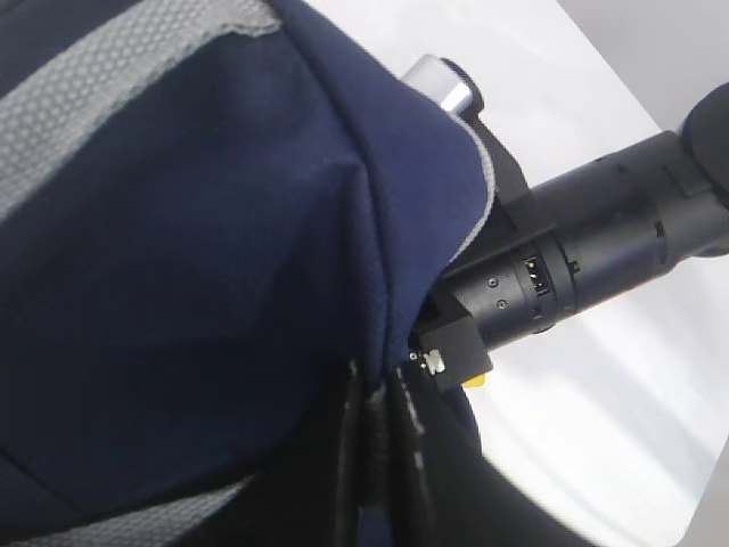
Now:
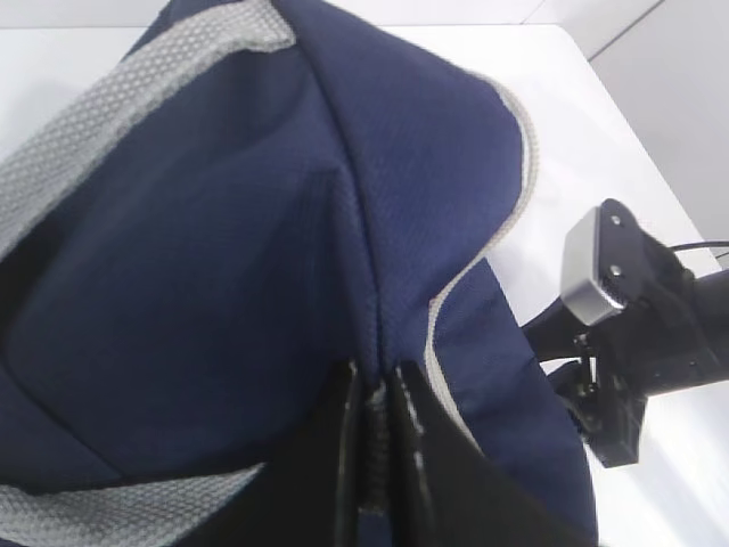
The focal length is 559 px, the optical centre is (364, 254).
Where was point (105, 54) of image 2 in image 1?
out of view
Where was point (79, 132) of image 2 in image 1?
moved
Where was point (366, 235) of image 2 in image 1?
moved
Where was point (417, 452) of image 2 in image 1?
on the gripper
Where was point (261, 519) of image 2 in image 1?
on the gripper
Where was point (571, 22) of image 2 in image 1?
out of view
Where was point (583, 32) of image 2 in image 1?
out of view
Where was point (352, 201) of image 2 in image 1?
moved
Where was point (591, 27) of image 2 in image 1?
out of view
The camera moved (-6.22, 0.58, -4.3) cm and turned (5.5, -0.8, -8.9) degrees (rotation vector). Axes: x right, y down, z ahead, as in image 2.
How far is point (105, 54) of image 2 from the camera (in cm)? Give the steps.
Match in image 1: out of view, so can't triangulate
Depth by eye: about 41.6 cm
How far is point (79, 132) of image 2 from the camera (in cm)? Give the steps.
Match in image 1: it moved, so can't triangulate
Depth by eye: about 10.6 cm
